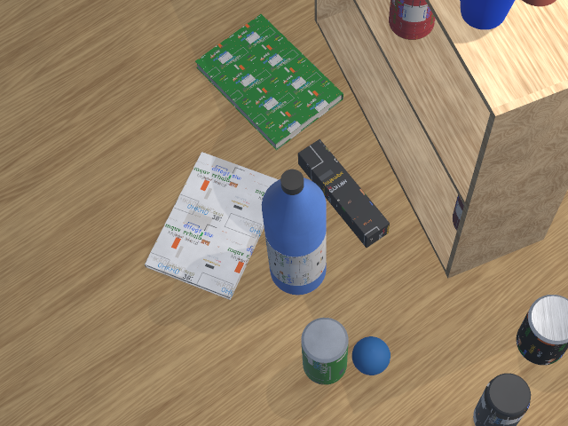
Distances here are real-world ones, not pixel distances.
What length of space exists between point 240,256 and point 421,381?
13.21 inches

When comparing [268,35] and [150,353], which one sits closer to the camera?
[150,353]

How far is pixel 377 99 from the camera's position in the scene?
5.713ft

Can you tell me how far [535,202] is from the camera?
4.822ft

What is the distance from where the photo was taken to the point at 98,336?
159.7cm

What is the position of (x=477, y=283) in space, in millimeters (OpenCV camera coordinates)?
(298, 109, 1610)

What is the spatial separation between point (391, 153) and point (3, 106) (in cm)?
66.1

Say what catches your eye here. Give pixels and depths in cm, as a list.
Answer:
- ball (371, 356): 151.1 cm

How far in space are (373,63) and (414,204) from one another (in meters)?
0.271

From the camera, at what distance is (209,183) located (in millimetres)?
1684

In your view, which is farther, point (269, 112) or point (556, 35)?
point (269, 112)

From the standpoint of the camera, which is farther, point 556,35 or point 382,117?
point 382,117

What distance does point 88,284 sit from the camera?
1633mm

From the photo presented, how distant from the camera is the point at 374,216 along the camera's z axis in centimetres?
161.9

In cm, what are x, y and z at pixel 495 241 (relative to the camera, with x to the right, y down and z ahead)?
(31.4, 4.3, 155.1)

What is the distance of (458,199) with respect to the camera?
1.568m

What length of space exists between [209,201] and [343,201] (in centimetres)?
21.7

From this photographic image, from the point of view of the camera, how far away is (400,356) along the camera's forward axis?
1.567 metres
